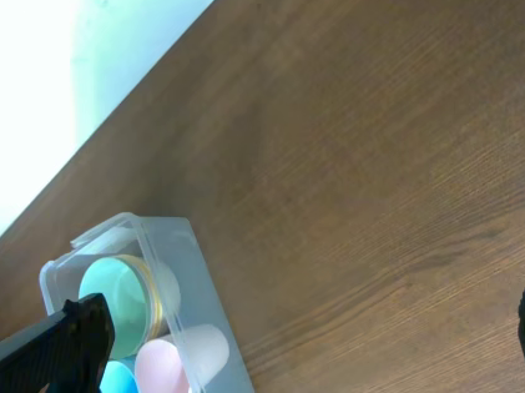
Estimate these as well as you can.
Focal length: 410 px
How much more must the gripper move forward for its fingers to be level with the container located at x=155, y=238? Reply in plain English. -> Along the tool axis, the container located at x=155, y=238 sits beyond the tool tip by 12.0 inches.
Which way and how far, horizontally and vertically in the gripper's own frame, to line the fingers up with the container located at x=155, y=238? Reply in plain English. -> Aligning the claw with the container located at x=155, y=238 in the gripper's own frame takes 6.7 inches left and 7.4 inches down.
